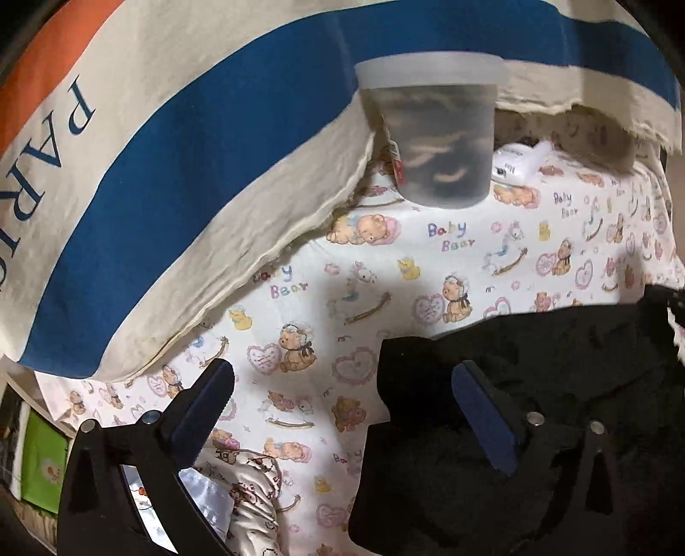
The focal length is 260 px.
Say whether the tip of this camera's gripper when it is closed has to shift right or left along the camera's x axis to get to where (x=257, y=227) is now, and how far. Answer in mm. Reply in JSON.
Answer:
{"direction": "left", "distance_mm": 45}

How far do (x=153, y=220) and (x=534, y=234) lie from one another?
27.9cm

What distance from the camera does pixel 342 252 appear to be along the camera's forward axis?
0.587ft

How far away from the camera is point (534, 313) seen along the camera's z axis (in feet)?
0.616

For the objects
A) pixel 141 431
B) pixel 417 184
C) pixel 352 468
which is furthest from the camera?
pixel 352 468

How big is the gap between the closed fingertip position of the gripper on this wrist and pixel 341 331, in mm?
63

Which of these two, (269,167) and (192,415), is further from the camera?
(269,167)

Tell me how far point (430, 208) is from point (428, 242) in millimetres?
24

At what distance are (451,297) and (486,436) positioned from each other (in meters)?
0.137

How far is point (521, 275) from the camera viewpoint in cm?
19.6

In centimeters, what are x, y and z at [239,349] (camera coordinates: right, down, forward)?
(-7.8, 4.9, 18.9)

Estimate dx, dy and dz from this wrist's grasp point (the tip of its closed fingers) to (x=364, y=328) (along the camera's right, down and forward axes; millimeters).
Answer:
(18, -3, 64)

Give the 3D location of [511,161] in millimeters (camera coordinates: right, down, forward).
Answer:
(148, -108, 173)

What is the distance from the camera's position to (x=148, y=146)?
0.282 feet

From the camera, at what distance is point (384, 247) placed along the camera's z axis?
18.0cm

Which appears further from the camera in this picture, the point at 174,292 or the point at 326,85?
the point at 174,292

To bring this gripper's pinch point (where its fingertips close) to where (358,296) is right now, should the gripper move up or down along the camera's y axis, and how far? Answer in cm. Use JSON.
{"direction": "up", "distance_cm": 2.7}

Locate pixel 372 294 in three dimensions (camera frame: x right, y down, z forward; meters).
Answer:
(0.022, 0.006, 0.189)

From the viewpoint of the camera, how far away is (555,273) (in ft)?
0.650

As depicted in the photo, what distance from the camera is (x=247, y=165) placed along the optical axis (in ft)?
0.375

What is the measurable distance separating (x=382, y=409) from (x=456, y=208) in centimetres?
17.2

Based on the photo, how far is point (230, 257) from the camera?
13.9cm

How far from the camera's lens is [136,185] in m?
0.093

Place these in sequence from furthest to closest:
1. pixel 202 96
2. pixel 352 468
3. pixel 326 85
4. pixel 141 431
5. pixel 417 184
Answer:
pixel 352 468, pixel 417 184, pixel 326 85, pixel 202 96, pixel 141 431

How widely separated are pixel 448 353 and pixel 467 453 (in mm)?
83

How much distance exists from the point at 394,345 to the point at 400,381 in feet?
0.092

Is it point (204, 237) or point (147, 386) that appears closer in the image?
point (204, 237)
